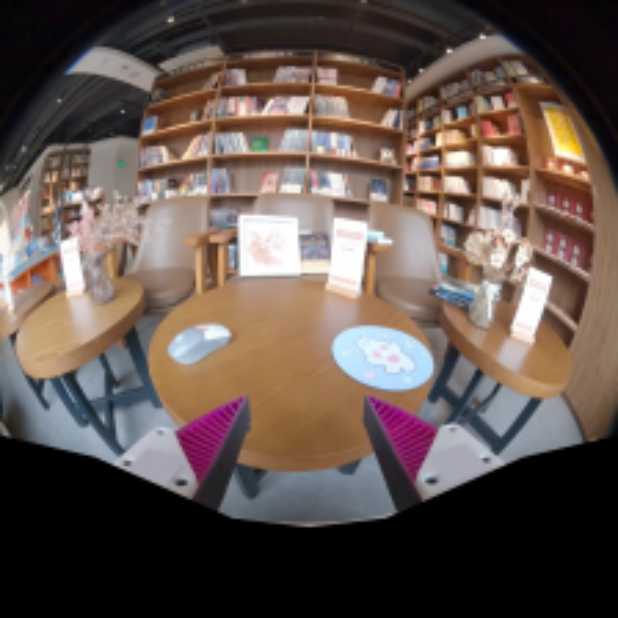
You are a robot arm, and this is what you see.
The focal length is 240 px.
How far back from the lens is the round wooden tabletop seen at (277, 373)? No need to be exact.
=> The camera is 38 centimeters from the round wooden tabletop seen at (277, 373).
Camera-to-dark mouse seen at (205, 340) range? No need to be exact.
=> 39 centimeters.
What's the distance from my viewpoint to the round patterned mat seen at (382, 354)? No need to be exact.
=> It's roughly 44 centimeters from the lens.
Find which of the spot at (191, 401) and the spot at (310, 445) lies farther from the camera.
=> The spot at (191, 401) is deeper.
